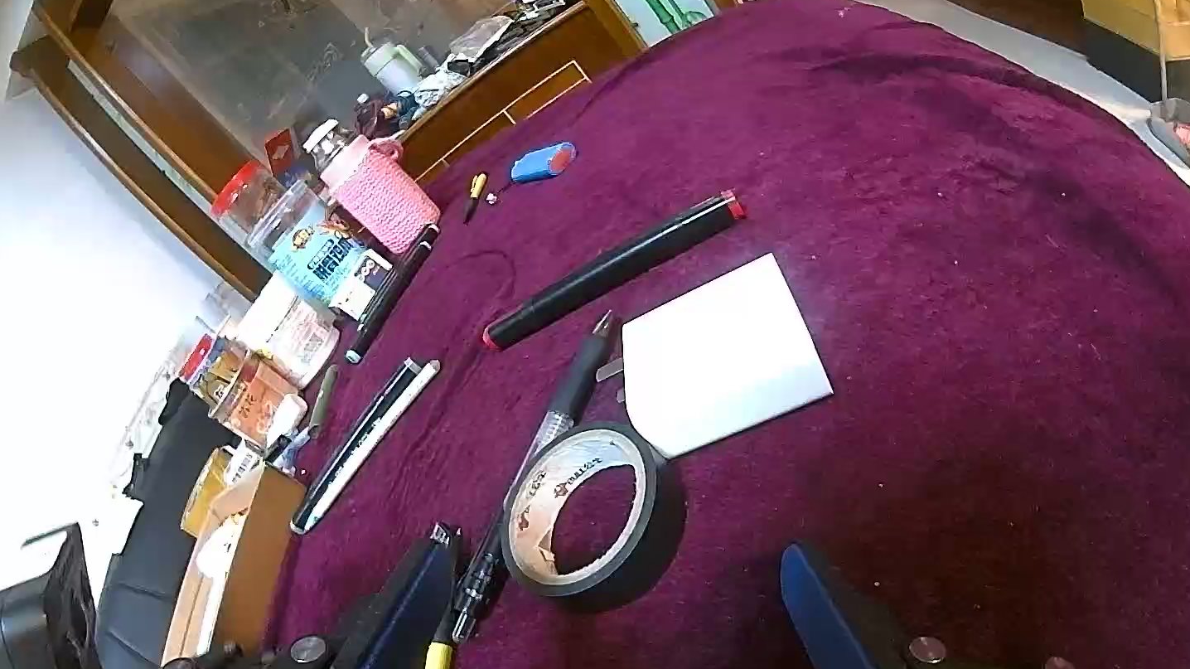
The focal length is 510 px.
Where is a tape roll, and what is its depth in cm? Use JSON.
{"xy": [569, 462], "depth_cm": 17.2}
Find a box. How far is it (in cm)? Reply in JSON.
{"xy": [270, 495], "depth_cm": 29.2}
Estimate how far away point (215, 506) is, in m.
0.389
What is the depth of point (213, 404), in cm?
40.4
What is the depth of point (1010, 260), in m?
0.124
